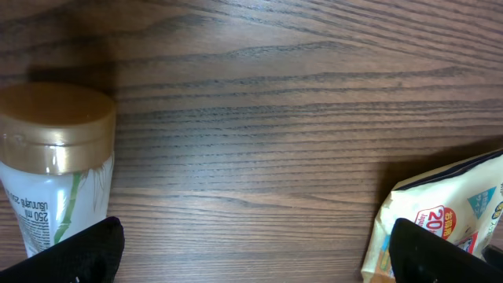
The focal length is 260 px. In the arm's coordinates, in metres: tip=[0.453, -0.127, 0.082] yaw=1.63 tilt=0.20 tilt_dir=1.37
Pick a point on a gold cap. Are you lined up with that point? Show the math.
Gold cap: at (56, 115)
Where the gripper would land: (226, 129)
Gap right in the image ≈ -0.076 m
Gap up in the image ≈ 0.032 m
Image right, in the arm's axes = (cos(yaw), sin(yaw)) = (cos(1.63), sin(1.63)) = (-0.059, 0.998)
Image up, in the arm's axes = (-sin(yaw), cos(yaw)) = (-0.998, -0.059)
Move = gap right × image right + gap up × image up = -0.076 × (-0.059, 0.998) + 0.032 × (-0.998, -0.059) = (-0.027, -0.078) m
New position = tip + move = (0.453, -0.127) + (-0.027, -0.078) = (0.426, -0.205) m
Length of the move = √((-0.027)² + (-0.078)²) = 0.083 m
Lined up (within 0.02 m)? 0.083 ≥ 0.02, so no
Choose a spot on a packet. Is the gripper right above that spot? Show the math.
Packet: at (448, 199)
Where the gripper would land: (226, 129)
Gap right in the image ≈ 0.183 m
Gap up in the image ≈ -0.070 m
Image right, in the arm's axes = (cos(yaw), sin(yaw)) = (cos(1.63), sin(1.63)) = (-0.059, 0.998)
Image up, in the arm's axes = (-sin(yaw), cos(yaw)) = (-0.998, -0.059)
Move = gap right × image right + gap up × image up = 0.183 × (-0.059, 0.998) + (-0.070) × (-0.998, -0.059) = (0.059, 0.187) m
New position = tip + move = (0.453, -0.127) + (0.059, 0.187) = (0.512, 0.060) m
Length of the move = √(0.059² + 0.187²) = 0.196 m
Lined up (within 0.02 m)? 0.196 ≥ 0.02, so no
